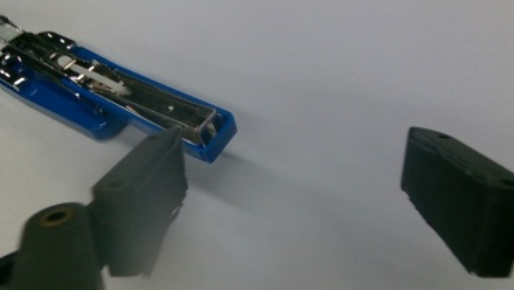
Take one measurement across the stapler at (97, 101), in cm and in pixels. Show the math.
True size ≈ 4.7 cm
Edge pixels: (83, 132), (115, 63)
Apparent size = sqrt((115 - 83)^2 + (132 - 63)^2) = 76 px
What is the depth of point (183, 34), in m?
0.241
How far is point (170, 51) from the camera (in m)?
0.230
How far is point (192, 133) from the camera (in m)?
0.130
